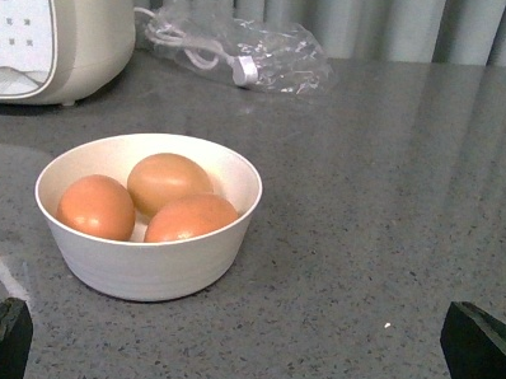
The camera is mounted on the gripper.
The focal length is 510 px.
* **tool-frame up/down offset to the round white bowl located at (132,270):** 74 millimeters down
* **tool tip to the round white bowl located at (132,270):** 136 millimeters
